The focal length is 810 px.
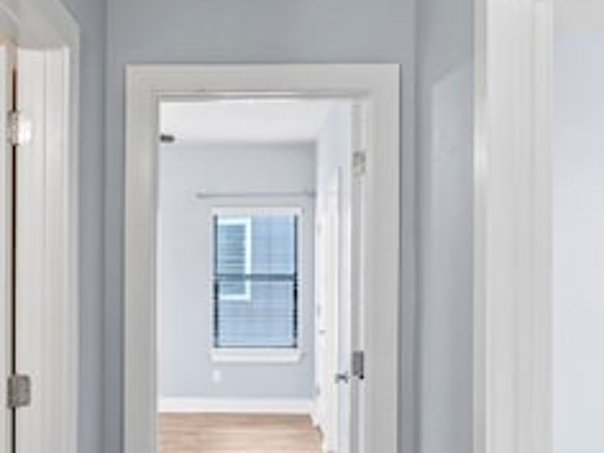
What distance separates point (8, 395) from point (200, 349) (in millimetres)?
6128

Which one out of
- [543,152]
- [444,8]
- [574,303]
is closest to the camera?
[543,152]

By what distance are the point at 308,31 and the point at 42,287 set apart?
132 centimetres

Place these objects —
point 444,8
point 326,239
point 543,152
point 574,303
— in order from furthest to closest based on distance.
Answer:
point 326,239
point 574,303
point 444,8
point 543,152

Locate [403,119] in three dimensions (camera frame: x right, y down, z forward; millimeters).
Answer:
(339, -363, 2854)

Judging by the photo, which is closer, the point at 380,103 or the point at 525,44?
the point at 525,44

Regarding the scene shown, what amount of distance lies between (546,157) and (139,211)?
4.57 ft

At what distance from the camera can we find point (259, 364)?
8.20m

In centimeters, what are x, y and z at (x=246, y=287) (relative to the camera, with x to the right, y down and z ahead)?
(-59, 65, 831)

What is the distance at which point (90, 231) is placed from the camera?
101 inches

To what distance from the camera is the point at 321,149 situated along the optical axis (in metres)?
7.64

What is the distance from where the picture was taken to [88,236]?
2522mm

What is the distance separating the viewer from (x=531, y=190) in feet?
6.21

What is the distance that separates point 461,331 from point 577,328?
2.64 metres

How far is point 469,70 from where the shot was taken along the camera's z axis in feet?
7.04

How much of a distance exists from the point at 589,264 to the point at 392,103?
2.22 metres

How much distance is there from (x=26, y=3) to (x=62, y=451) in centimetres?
119

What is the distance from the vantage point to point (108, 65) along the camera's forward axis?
111 inches

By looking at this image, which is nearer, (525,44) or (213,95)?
(525,44)

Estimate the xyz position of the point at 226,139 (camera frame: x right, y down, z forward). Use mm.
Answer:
(-758, -832, 7944)

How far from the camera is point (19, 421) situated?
2.14 m

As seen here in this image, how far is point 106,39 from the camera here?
111 inches

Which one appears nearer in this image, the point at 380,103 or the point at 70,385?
the point at 70,385
